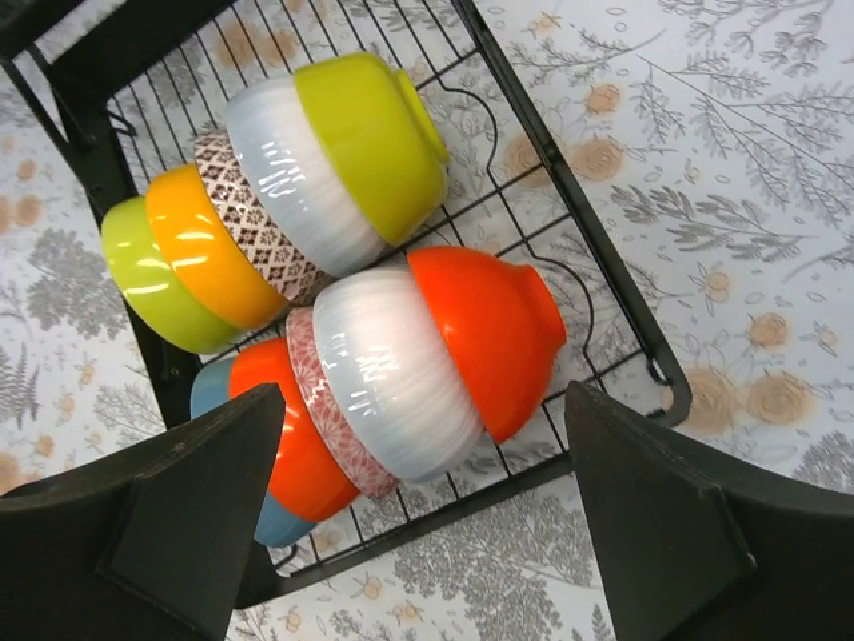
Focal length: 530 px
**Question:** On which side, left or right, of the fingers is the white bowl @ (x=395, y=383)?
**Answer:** left

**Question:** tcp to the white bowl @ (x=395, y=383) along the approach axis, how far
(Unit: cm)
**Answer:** 4.8

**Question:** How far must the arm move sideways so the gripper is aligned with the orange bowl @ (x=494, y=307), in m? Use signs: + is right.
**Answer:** +0.032

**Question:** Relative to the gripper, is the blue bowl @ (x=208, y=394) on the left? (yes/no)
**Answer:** Yes.

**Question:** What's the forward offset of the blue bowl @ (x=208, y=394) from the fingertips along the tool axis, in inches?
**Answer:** 2.7

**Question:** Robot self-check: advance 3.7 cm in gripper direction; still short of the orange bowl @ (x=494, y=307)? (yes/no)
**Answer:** Yes.

